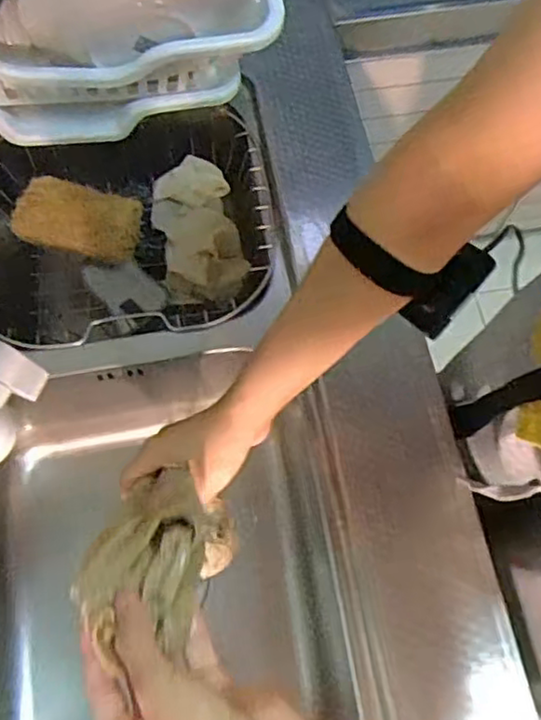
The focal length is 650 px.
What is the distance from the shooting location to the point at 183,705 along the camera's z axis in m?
0.330

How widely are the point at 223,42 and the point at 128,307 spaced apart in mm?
324

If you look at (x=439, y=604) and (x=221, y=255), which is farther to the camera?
(x=221, y=255)

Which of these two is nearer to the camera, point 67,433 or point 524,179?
point 524,179

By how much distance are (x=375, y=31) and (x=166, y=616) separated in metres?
0.709

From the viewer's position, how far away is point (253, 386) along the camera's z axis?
19.03 inches

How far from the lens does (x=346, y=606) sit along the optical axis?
2.208ft

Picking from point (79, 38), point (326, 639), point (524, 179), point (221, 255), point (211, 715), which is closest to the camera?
point (211, 715)

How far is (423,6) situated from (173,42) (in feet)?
1.188

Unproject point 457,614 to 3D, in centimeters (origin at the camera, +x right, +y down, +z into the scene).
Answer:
(17.5, 23.4, 66.6)

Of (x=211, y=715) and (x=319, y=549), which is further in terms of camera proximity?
(x=319, y=549)

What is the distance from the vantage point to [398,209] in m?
0.392

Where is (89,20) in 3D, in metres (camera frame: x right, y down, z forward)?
(-0.169, -0.318, 0.568)

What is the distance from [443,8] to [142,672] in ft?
2.558

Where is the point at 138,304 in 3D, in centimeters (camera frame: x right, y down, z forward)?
(-15.8, -6.9, 77.0)

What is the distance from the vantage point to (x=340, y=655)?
2.159 feet

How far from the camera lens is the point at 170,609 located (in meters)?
0.379

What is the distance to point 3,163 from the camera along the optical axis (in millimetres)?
741

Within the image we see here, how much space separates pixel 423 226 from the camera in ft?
1.304

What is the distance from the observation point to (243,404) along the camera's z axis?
0.488 m

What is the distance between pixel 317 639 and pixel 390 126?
0.696 meters

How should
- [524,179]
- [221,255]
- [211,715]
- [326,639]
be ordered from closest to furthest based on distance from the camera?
[211,715] → [524,179] → [326,639] → [221,255]

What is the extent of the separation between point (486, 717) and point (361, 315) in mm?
607
